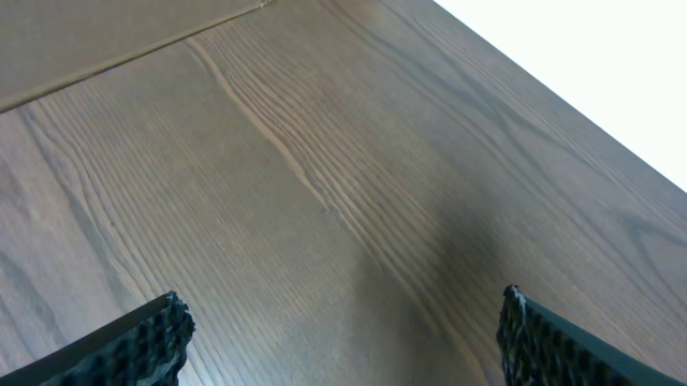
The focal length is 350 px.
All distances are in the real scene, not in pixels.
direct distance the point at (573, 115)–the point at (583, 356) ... 48 centimeters.
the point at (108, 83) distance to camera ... 38 centimeters.
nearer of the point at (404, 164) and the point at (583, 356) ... The point at (583, 356).
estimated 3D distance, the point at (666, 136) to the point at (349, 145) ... 37 centimeters.
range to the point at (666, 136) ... 40 centimeters.
